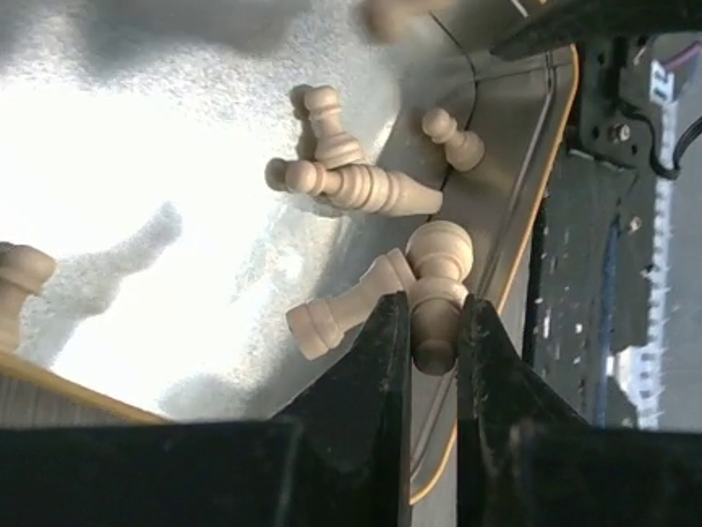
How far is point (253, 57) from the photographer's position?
23.4 centimetres

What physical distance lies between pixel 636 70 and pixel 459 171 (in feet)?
0.519

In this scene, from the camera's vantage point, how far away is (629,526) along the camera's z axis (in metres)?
0.031

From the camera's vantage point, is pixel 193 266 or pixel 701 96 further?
pixel 701 96

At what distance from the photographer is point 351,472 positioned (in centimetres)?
5.8

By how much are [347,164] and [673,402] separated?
0.984ft

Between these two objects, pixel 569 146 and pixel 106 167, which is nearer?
pixel 106 167

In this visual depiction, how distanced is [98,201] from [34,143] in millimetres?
22

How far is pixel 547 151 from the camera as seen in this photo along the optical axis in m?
0.251

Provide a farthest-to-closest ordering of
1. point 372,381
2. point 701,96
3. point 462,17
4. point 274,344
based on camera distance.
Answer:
point 701,96 → point 462,17 → point 274,344 → point 372,381

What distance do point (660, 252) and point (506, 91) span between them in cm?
19.0

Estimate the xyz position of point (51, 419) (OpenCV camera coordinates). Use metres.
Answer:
(-0.080, 0.042, 0.203)

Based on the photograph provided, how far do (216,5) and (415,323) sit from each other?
13.6 centimetres

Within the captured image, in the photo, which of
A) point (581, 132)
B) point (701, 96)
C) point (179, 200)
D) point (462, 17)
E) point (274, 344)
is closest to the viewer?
point (179, 200)

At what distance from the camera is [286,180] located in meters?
0.236

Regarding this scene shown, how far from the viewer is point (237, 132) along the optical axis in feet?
0.762

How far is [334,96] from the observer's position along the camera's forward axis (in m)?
0.240

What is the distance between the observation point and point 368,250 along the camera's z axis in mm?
266

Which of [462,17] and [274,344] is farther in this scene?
[462,17]

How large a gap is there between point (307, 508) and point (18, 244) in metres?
0.171

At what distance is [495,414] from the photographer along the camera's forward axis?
3.28 inches

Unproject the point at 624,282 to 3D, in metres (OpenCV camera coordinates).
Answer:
(0.155, 0.011, 0.383)

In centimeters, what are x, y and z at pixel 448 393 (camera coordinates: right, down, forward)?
(3.2, 4.2, 23.1)
